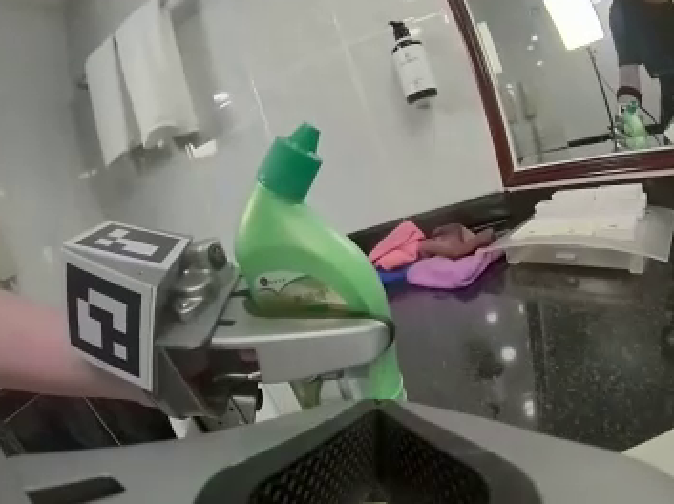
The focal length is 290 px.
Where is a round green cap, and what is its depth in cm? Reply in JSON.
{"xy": [289, 167], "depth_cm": 15.2}
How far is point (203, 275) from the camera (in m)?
0.167
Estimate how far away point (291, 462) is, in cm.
6.4
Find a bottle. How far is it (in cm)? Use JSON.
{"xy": [413, 67], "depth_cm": 48.2}
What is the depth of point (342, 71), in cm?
56.0
